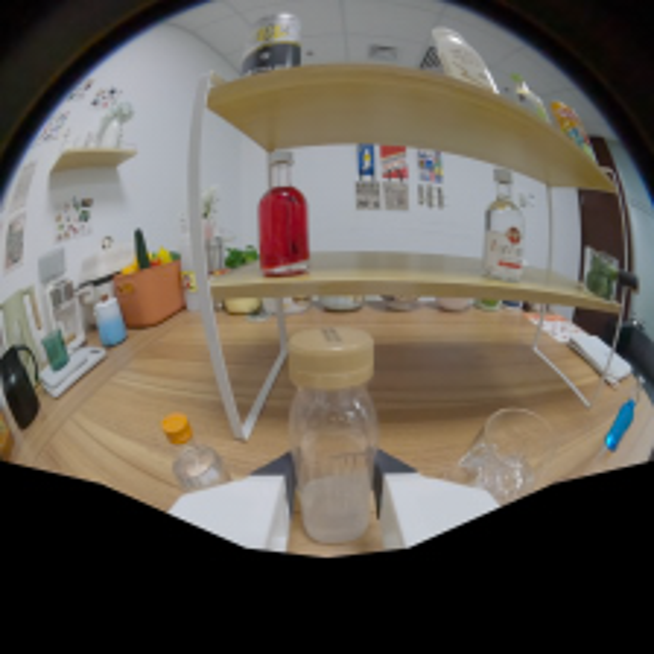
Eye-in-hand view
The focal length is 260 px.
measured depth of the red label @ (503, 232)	154 mm
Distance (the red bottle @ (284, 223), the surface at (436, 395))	262 mm
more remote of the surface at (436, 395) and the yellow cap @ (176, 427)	the surface at (436, 395)
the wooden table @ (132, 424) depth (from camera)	233 mm
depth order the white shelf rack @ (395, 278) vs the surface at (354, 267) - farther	the surface at (354, 267)
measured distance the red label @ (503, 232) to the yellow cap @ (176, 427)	263 mm
